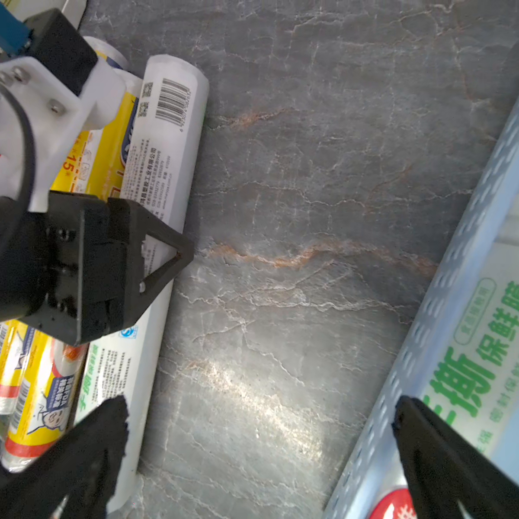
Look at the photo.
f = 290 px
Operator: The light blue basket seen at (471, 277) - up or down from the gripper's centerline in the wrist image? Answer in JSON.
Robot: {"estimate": "up"}
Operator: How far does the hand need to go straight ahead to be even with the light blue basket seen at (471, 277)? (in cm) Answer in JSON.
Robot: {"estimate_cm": 3.0}
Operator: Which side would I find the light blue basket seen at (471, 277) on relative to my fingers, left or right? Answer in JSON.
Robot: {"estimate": "right"}
